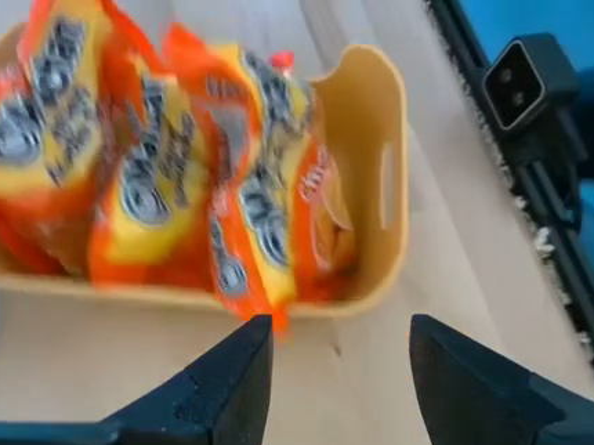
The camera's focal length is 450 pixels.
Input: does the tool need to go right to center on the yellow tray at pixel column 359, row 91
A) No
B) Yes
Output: B)
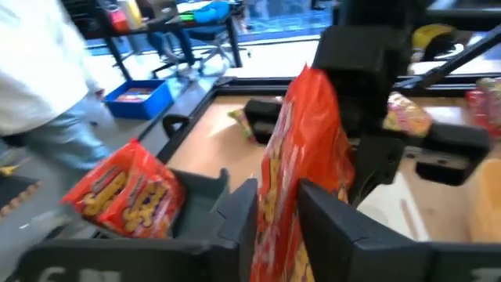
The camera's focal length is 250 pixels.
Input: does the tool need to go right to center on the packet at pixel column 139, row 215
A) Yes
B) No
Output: B)
